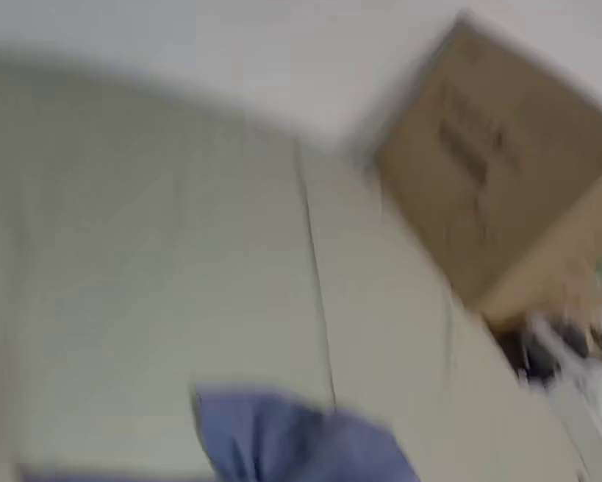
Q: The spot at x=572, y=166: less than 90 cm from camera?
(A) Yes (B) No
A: A
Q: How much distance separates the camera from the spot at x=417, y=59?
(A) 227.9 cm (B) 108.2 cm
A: B
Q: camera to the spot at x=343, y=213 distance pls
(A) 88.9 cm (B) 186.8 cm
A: A
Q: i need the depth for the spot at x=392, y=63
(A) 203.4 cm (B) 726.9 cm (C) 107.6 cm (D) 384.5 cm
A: C
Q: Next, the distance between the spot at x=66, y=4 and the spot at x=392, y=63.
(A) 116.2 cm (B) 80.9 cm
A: B
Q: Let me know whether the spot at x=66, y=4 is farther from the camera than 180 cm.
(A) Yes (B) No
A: B
